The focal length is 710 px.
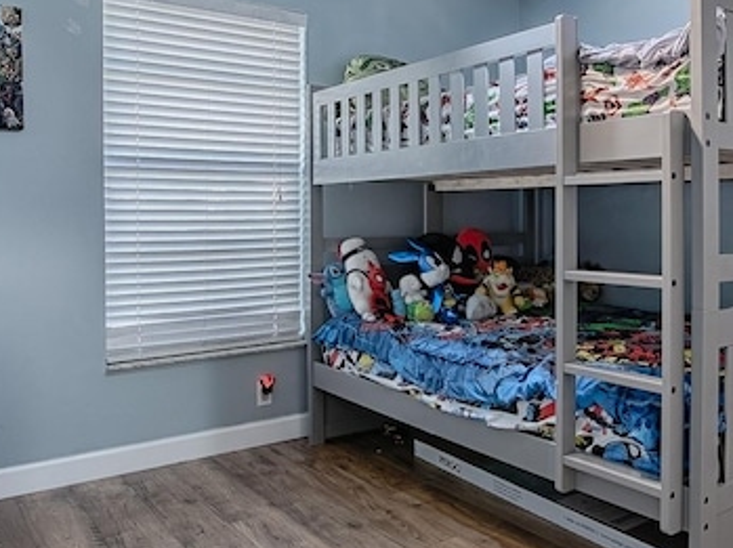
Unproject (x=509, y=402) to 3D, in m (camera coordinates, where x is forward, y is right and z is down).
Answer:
(2.26, 0.46, 0.41)

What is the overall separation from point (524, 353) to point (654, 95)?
0.98 m

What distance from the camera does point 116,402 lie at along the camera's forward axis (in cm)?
317

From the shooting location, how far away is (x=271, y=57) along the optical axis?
3.43m

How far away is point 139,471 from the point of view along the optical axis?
3.21 metres

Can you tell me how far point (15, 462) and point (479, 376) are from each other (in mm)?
1866

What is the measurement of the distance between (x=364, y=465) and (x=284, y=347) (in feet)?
2.29

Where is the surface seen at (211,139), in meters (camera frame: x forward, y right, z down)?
(3.31, -0.69, -0.62)

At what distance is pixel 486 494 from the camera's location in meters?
2.83

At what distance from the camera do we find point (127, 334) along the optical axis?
318 cm

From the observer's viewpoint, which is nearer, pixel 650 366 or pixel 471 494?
pixel 650 366

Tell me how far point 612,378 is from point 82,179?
7.38ft

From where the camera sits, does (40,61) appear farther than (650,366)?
Yes

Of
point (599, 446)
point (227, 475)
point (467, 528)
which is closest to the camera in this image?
point (599, 446)

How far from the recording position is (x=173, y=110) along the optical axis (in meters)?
3.22

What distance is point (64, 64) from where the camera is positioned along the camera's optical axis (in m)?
2.97

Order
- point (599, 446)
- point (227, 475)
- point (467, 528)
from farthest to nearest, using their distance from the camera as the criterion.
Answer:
point (227, 475)
point (467, 528)
point (599, 446)

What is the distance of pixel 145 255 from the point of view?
126 inches

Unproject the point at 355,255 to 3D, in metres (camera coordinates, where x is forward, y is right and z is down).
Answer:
(3.40, -0.04, -0.09)

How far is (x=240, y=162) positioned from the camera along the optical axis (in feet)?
11.1

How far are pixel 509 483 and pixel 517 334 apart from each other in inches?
24.5

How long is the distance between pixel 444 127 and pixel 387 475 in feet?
4.89
